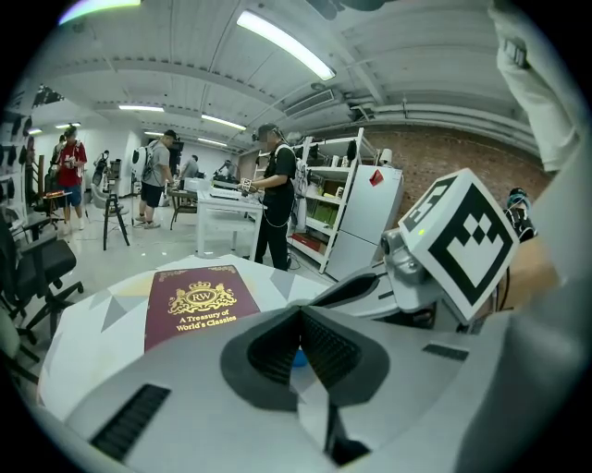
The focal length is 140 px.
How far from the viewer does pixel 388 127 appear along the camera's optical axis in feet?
5.356

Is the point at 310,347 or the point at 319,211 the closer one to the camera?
the point at 310,347

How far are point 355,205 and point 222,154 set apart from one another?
6.072m

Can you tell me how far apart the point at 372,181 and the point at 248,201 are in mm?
1352

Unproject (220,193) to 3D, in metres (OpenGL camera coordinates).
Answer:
(-0.653, 0.382, -1.087)

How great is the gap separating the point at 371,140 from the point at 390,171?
1.140 m

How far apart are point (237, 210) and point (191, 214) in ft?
9.472

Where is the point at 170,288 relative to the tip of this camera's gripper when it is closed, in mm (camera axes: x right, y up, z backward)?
(-200, -25, -53)

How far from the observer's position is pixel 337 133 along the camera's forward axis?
2330 millimetres

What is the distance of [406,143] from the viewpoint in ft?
4.869

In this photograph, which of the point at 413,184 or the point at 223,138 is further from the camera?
the point at 223,138

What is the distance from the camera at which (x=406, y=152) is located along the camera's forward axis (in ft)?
4.953

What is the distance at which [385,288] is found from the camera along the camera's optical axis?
9.9 cm

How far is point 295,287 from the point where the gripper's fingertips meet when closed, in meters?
0.234

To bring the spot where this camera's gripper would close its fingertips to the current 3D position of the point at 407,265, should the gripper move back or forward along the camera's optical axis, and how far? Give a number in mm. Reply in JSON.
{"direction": "back", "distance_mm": 21}

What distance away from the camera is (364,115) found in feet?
5.352

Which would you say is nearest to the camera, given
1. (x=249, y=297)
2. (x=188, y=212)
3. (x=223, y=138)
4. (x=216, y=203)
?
(x=249, y=297)

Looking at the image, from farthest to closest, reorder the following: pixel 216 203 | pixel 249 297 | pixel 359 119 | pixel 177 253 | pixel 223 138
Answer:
pixel 223 138 > pixel 359 119 > pixel 177 253 > pixel 216 203 > pixel 249 297

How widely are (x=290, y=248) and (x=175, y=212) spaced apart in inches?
87.11

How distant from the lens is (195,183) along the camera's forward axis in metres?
2.084

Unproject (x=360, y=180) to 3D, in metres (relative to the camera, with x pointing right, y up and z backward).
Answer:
(0.752, 0.675, -1.495)

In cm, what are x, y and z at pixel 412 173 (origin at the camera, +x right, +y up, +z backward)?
(159.1, 89.2, -149.7)

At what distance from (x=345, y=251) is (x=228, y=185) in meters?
1.504

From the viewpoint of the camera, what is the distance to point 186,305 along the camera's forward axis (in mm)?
151

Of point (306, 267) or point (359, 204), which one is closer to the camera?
point (359, 204)

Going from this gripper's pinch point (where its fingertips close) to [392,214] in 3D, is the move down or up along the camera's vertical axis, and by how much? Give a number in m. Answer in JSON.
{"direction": "up", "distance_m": 0.321}

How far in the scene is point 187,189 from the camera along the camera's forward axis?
6.998 ft
